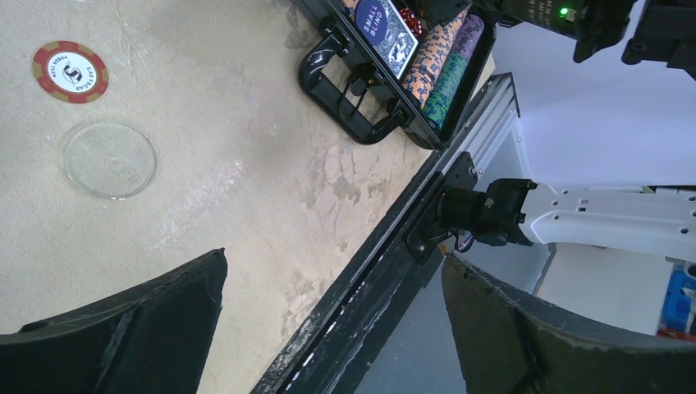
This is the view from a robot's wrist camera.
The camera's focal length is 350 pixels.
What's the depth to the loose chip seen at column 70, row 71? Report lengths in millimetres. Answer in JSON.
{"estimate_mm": 237}
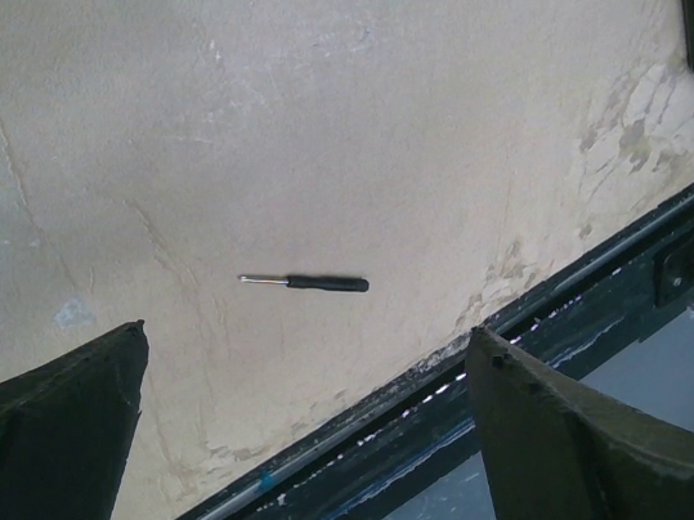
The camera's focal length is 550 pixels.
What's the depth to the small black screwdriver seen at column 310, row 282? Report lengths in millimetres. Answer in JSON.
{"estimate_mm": 312}
